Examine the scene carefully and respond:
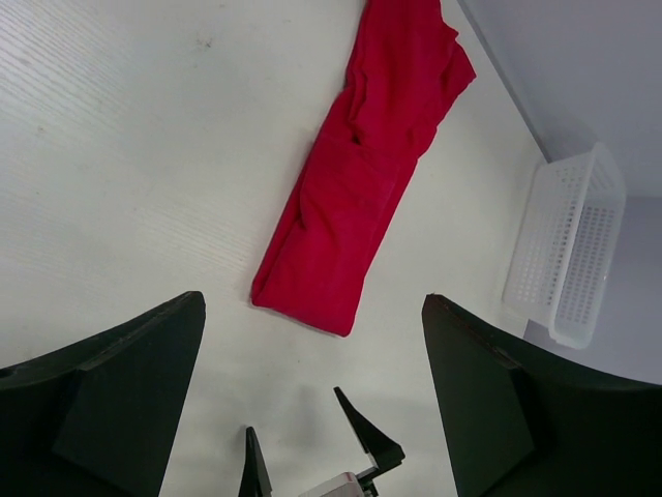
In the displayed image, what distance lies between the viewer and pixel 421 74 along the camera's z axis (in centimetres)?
43.3

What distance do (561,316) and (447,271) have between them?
0.41 m

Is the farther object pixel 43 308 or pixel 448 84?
pixel 448 84

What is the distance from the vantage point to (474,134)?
23.71 inches

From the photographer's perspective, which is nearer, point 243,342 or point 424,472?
point 243,342

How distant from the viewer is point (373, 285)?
1.641 ft

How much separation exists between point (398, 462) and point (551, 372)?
0.27 metres

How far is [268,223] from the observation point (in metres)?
0.39

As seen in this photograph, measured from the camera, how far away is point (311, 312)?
0.40m

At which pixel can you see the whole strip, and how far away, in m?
(362, 176), 0.404 m

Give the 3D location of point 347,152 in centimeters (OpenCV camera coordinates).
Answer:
(2.0, -10.0, 39.7)

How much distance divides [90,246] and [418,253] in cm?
39.6

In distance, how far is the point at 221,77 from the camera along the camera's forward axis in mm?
333

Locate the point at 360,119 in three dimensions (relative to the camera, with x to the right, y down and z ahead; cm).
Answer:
(3.4, -13.4, 40.3)

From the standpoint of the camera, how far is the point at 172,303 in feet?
0.42

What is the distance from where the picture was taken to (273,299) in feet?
1.23

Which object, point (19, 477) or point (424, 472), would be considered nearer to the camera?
point (19, 477)

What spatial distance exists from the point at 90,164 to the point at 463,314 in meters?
0.28
